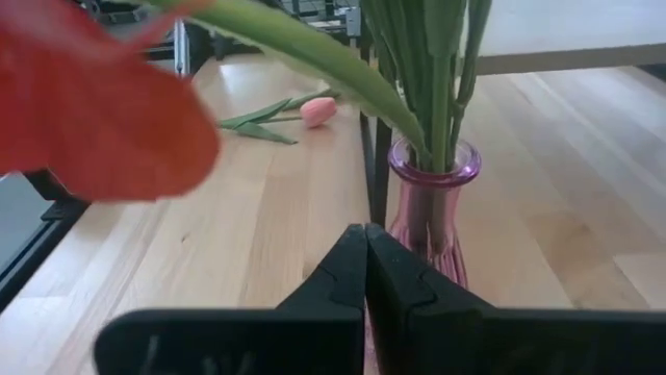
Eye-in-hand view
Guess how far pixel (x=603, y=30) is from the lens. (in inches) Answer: Roughly 8.3 in from the viewpoint.
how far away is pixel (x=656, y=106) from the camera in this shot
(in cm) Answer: 41.4 cm.
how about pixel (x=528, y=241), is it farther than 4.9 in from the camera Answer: yes
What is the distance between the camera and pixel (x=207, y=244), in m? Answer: Depth: 0.288 m.
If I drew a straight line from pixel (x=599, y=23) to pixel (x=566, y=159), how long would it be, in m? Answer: I'd say 0.165 m.
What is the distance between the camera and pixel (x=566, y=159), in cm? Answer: I'd say 34.7 cm.
